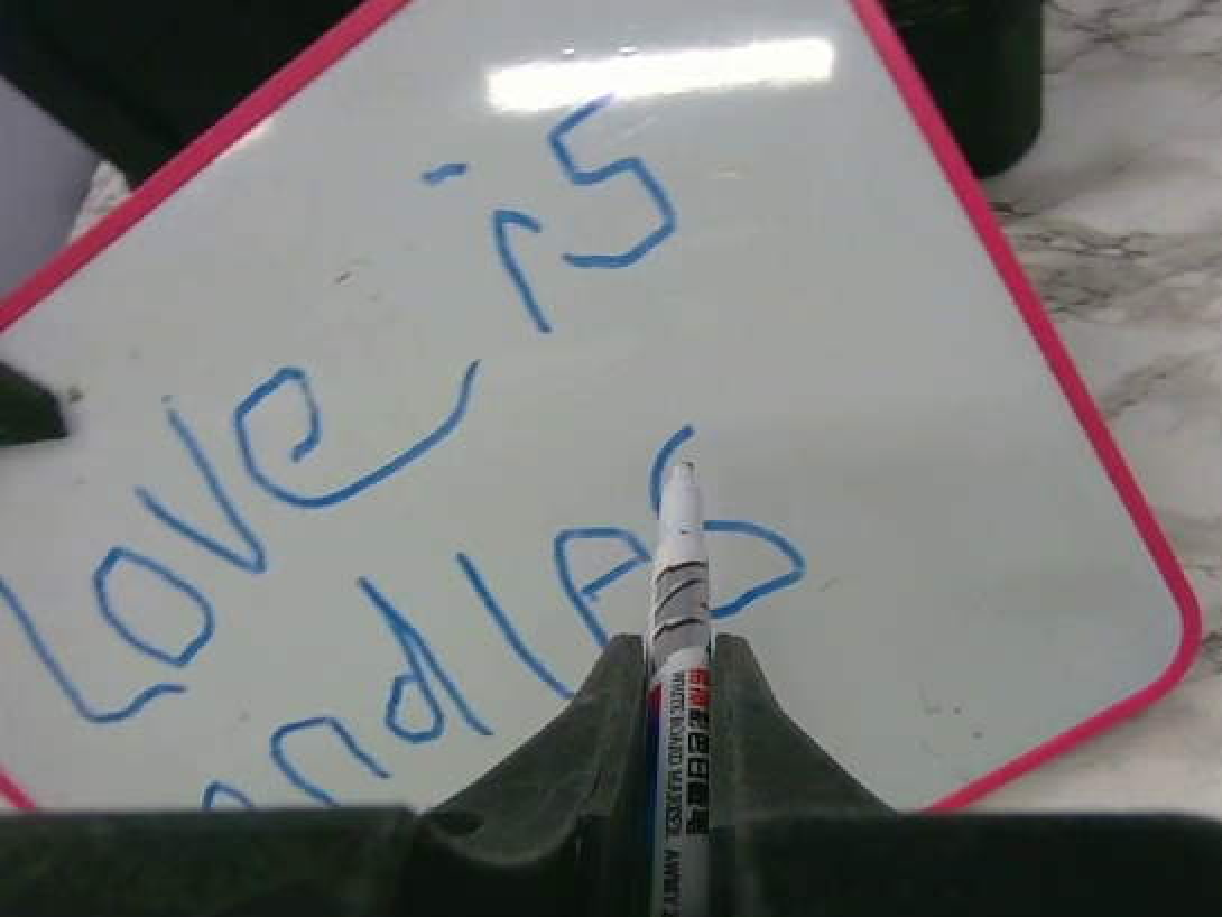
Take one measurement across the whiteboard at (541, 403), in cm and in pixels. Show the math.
Real span ≈ 29.1 cm
Endpoints: (68, 403), (1090, 403)
Span in pixels = 1090 - 68 = 1022 px
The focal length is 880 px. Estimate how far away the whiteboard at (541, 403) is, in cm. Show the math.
Distance from the camera = focal length * real span / span in pixels = 880 * 29.1 / 1022 = 25.1 cm
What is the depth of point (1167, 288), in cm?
33.3
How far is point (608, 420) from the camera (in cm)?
24.9
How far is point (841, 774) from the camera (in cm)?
9.1
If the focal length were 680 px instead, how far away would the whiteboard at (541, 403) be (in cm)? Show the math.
Distance from the camera = focal length * real span / span in pixels = 680 * 29.1 / 1022 = 19.4 cm
